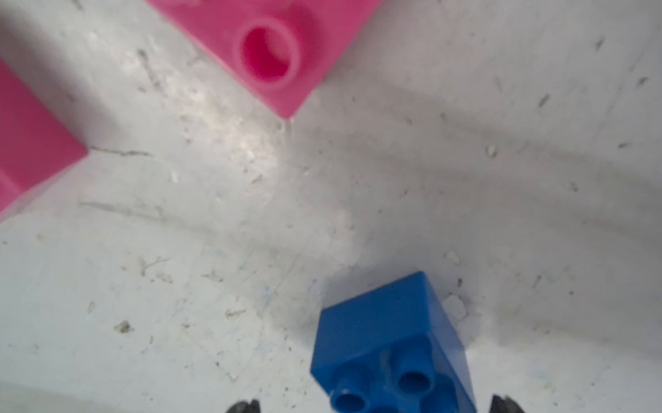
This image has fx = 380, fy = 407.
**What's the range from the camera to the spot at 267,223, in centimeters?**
9.7

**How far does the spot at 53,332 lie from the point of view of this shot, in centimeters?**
12.4

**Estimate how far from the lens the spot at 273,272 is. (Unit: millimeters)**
104

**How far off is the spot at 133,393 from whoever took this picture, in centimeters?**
13.4

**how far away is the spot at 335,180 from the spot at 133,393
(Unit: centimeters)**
10.1

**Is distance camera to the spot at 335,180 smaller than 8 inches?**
yes

